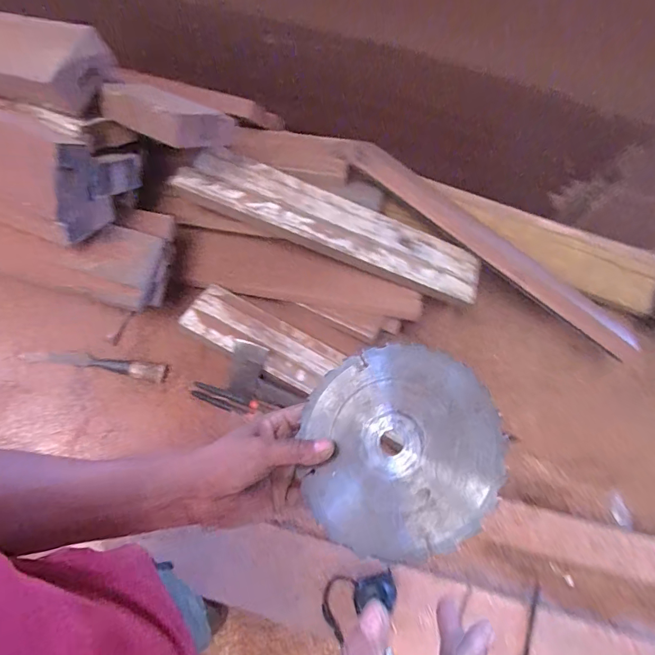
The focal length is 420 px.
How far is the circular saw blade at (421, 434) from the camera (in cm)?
34.0
